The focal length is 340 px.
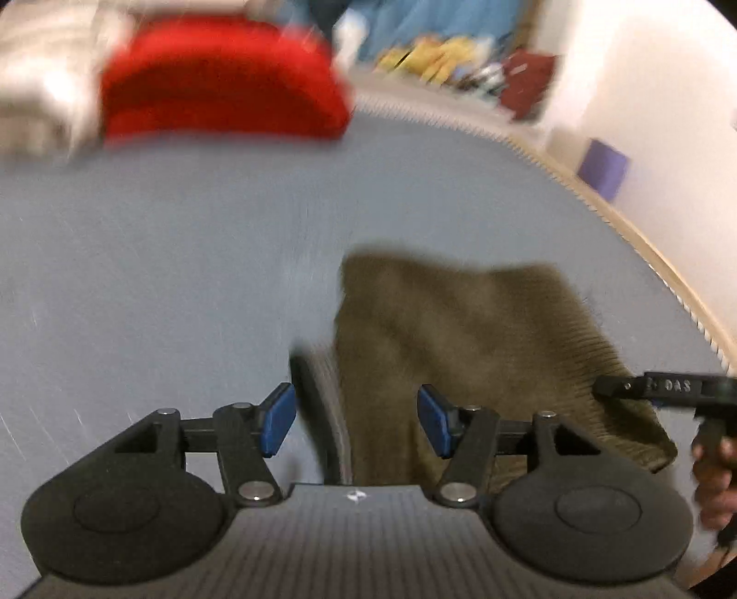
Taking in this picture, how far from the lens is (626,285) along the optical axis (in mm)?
597

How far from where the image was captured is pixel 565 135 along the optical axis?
1.28m

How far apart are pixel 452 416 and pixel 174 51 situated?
0.80 metres

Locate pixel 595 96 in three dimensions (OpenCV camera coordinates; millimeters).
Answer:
(1118, -1017, 1120)

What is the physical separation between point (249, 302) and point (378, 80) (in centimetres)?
119.6

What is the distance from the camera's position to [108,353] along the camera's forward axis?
0.20 meters

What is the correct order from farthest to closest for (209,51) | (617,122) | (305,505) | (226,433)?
(617,122) > (209,51) > (226,433) > (305,505)

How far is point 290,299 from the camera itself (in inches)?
12.31

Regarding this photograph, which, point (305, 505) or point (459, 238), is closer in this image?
point (305, 505)

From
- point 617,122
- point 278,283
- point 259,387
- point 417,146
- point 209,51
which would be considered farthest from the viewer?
point 617,122

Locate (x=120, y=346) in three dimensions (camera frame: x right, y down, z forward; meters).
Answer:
(-0.188, 0.031, 0.210)

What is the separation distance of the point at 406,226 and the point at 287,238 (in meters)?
0.19

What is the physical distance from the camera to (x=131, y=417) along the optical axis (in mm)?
176

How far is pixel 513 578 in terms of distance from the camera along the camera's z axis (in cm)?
3.6

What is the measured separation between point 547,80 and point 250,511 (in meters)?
1.64

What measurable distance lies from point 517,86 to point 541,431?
1625 millimetres

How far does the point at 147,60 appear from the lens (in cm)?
46.4

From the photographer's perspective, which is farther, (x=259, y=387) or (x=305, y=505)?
(x=259, y=387)

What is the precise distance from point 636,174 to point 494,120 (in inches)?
26.80

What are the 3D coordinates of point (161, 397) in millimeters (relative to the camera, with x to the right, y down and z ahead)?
(-139, 63, 196)

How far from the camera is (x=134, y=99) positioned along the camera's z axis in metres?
0.54

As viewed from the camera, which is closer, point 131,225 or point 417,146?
point 131,225

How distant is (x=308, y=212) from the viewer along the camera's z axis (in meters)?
0.45
